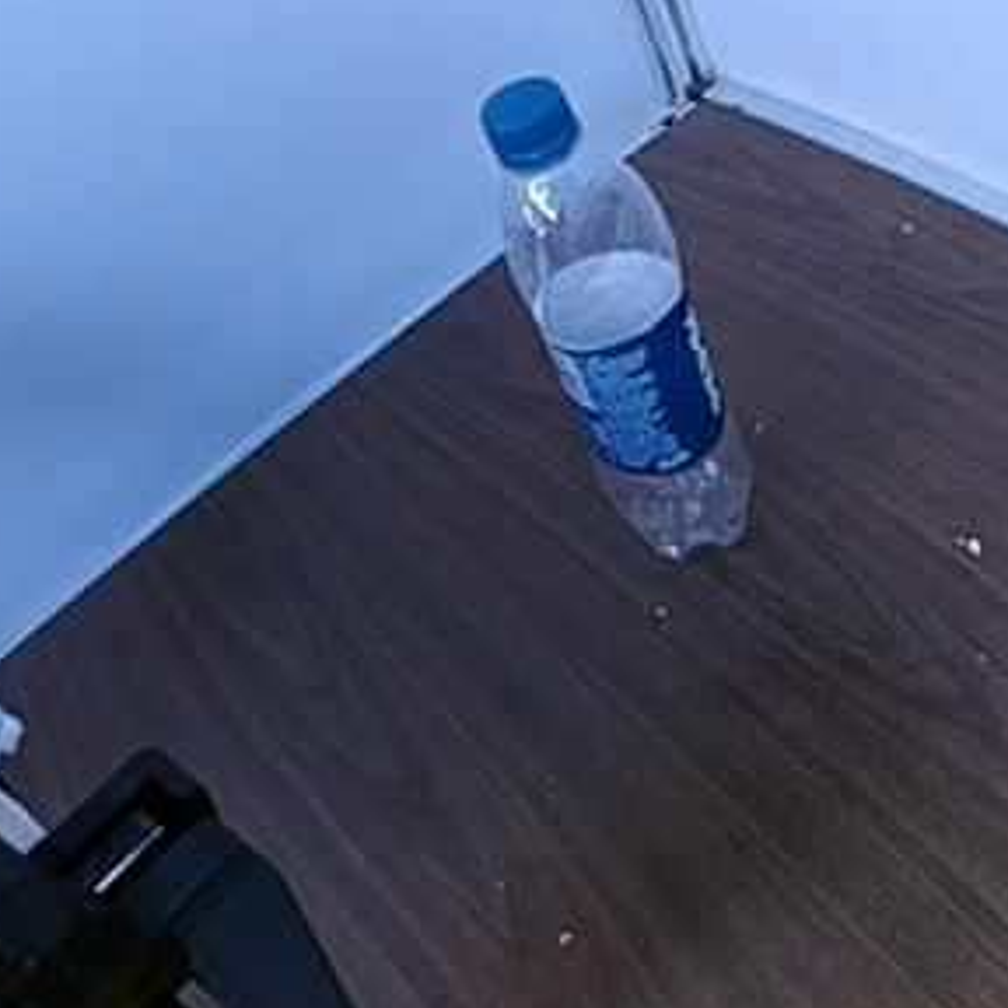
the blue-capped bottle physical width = 55 millimeters
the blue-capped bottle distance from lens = 400 millimeters
